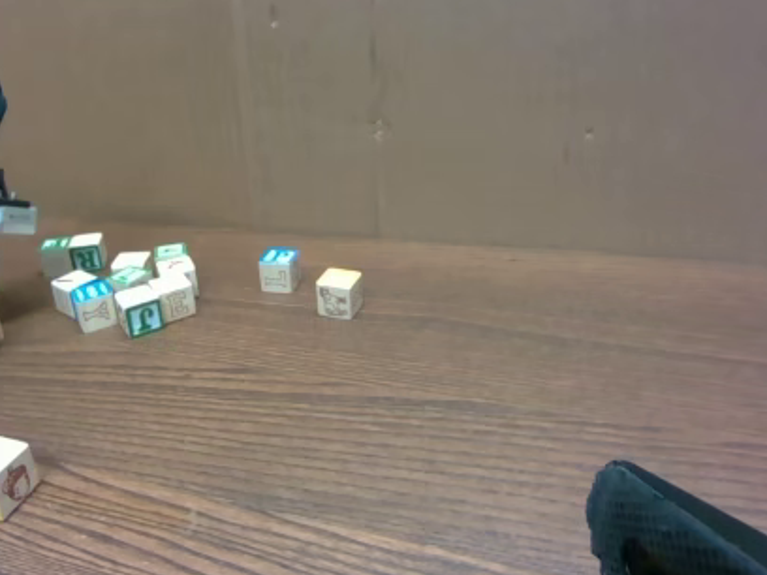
Is the letter cube at (339, 284) right of the gripper or left of it?
right
How deep is the green-faced cube at (140, 307) relative to the fingertips, in the gripper's pointing direction in cm? Just the number.
36.4
Based on this wrist cam shot, is the green-faced cube at (140, 307) left of where the TCP is now?
Yes.
